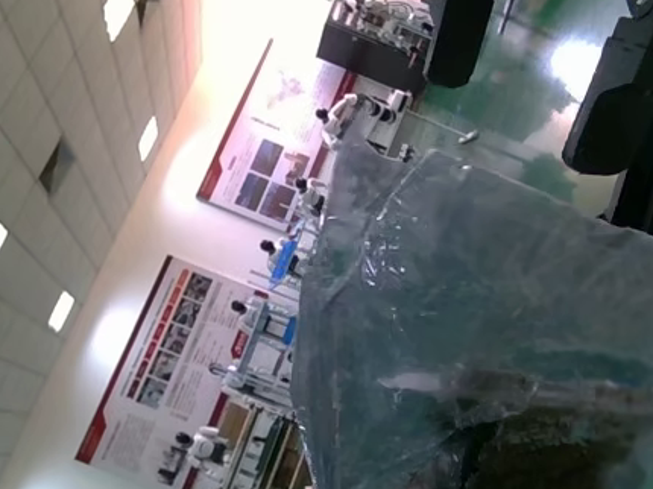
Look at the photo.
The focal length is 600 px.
For this image, determine the depth of pixel x=542, y=154.
Answer: 341 cm
For this image, determine the depth of pixel x=257, y=202.
Answer: 849 cm
For this image, determine the depth of pixel x=84, y=459.
Answer: 735 cm
For this image, determine the depth of pixel x=11, y=474.
Answer: 725 cm
For this image, determine the depth of pixel x=107, y=406.
Answer: 761 cm
For this image, determine the depth of pixel x=160, y=164.
Answer: 866 cm
What's the camera's distance to pixel x=199, y=138?
Answer: 878 cm
